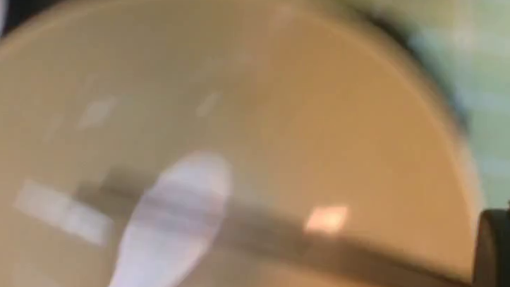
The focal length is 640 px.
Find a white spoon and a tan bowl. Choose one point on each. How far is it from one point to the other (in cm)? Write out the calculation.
White spoon: pixel (159, 252), depth ≈ 31.7 cm
Tan bowl: pixel (172, 67), depth ≈ 29.7 cm
Difference across the image ≈ 9.2 cm
Depth difference = 31.7 - 29.7 = 2.0 cm
Total distance = √(difference across the image² + depth difference²) = √(9.2² + 2.0²) = 9.4 cm
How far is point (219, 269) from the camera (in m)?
0.314
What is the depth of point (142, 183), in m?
0.320
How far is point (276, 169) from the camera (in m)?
0.313
